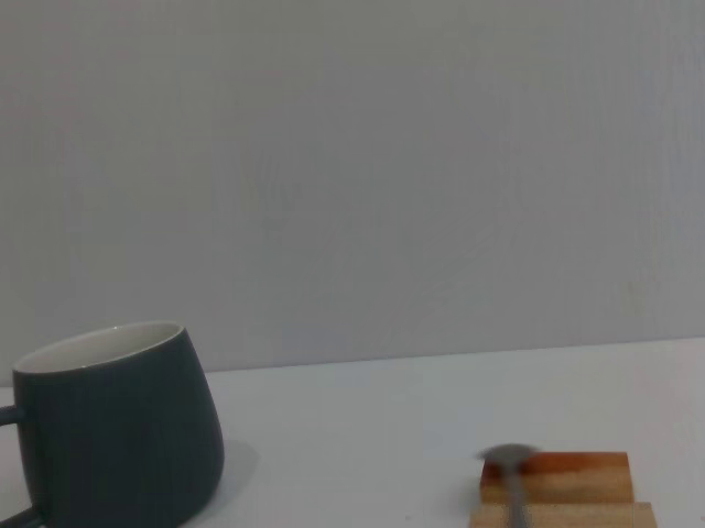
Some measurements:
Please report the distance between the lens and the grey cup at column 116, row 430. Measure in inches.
Around 12 in.
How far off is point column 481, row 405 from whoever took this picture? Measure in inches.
Estimated at 17 in.
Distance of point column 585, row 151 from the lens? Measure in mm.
Estimated at 472 mm.
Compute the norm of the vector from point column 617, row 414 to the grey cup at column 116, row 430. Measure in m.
Roughly 0.27 m.
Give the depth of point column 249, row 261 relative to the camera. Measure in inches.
Point column 249, row 261 sits about 21 in away.
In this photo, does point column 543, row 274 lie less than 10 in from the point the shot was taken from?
no
